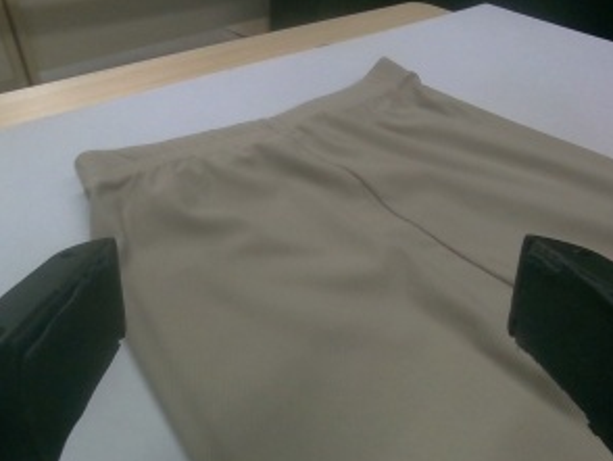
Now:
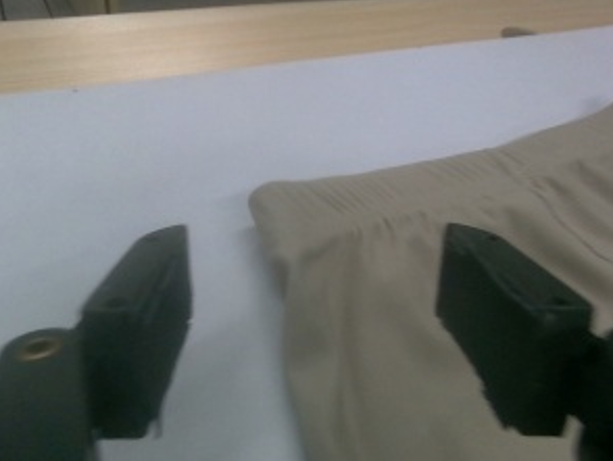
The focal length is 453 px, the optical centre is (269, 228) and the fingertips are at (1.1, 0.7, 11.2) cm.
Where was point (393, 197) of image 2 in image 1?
[175, 150]
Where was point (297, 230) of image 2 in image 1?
[99, 173]
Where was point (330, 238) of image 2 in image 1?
[125, 177]
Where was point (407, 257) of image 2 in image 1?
[181, 179]
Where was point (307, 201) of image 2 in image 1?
[111, 158]
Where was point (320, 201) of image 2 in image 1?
[120, 157]
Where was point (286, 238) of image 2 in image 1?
[91, 178]
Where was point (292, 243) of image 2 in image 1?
[94, 179]
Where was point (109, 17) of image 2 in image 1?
[11, 92]
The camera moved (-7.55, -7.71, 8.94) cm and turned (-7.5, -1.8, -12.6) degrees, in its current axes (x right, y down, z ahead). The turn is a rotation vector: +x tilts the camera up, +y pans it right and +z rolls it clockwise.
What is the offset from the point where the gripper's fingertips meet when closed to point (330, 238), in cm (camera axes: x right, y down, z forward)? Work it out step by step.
Match in image 1: (125, 177)
Lens distortion: small
Without the rotation = (125, 177) rotated by (7.5, 1.8, 12.6) degrees = (158, 87)
Disparity in x = 158 - 330 = -172 px
Pixels from centre = 158 - 269 = -111 px
Depth = (focal length * move right - pixels from centre * move ahead) / disparity = (453 * (-7.55) - (-111) * 8.94) / (-172) = (-3420.15 - (-992.34)) / (-172) = -2427.81 / (-172) = 14.1 cm
Right of the camera = (x - centre x) * depth / focal length = (330 - 269) * 14.1 / 453 = 1.9 cm
Down from the camera = (y - centre y) * depth / focal length = (238 - 228) * 14.1 / 453 = 0.3 cm
From the fingertips = (right, down, depth) - fingertips = (1.9, 0.3, 14.1) - (1.1, 0.7, 11.2) = (0.8, -0.4, 2.9) cm
Would closing now pinch that exact spot? no
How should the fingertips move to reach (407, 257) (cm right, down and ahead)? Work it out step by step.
Match in image 1: (181, 179)
Lens distortion: small
Without the rotation = (181, 179) rotated by (7.5, 1.8, 12.6) degrees = (213, 102)
Disparity in x = 213 - 407 = -194 px
Pixels from centre = 213 - 269 = -56 px
Depth = (focal length * move right - pixels from centre * move ahead) / disparity = (453 * (-7.55) - (-56) * 8.94) / (-194) = (-3420.15 - (-500.64)) / (-194) = -2919.51 / (-194) = 15.0 cm
Right of the camera = (x - centre x) * depth / focal length = (407 - 269) * 15.0 / 453 = 4.6 cm
Down from the camera = (y - centre y) * depth / focal length = (257 - 228) * 15.0 / 453 = 1.0 cm
From the fingertips = (right, down, depth) - fingertips = (4.6, 1.0, 15.0) - (1.1, 0.7, 11.2) = (3.5, 0.3, 3.8) cm
Would closing now pinch that exact spot? no
